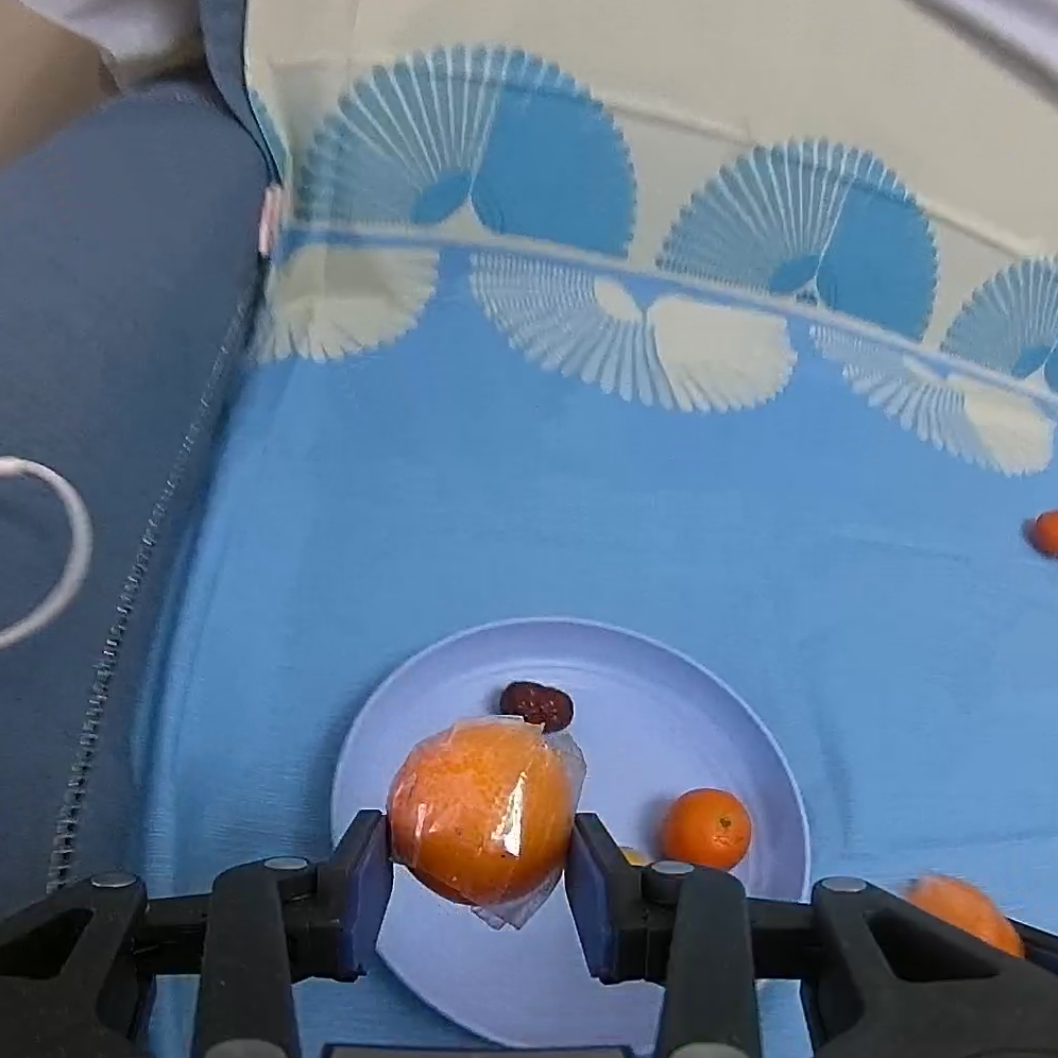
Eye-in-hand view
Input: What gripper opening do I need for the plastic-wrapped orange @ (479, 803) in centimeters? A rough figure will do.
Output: Approx. 3cm
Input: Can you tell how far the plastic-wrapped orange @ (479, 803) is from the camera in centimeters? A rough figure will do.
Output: Approx. 13cm
